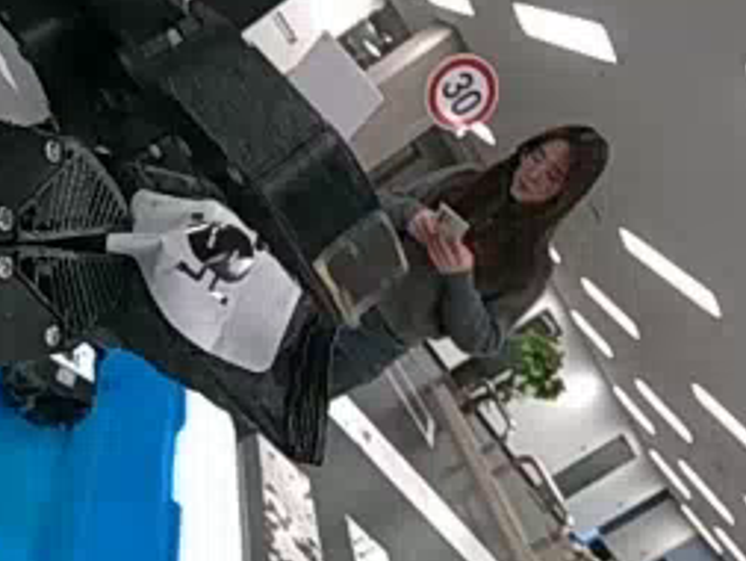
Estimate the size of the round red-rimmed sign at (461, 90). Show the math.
Actual span: about 48.4 cm
Edges: (461, 54), (461, 131)
Span in the image = 131 - 54 = 77 px
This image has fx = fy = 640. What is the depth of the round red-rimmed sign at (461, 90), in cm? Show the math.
Depth = focal length * actual span / span in the image = 640 * 48.4 / 77 = 402.3 cm
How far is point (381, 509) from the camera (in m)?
3.76
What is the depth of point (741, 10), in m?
2.67
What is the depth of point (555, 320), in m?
7.69
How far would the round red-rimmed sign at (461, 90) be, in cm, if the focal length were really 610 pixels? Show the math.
Depth = focal length * actual span / span in the image = 610 * 48.4 / 77 = 383.4 cm
